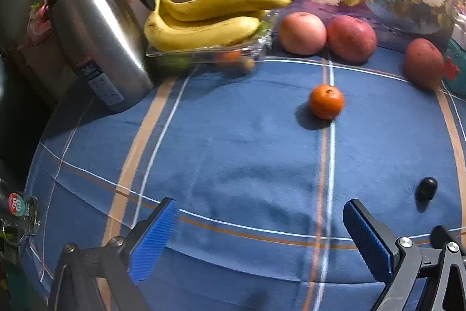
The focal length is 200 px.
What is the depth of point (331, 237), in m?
0.156
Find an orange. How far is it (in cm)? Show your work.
Position in the image: (326, 101)
Endpoints: (311, 92), (341, 111)
Span in pixels = √((341 - 311)² + (111 - 92)²) = 36 px
Physical span ≈ 3.8 cm
Distance = focal length × physical span / span in pixels = 200 × 3.8 / 36 = 21.1 cm
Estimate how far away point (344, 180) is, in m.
0.181
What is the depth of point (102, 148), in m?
0.227
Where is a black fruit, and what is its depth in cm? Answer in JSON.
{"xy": [426, 187], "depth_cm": 14.8}
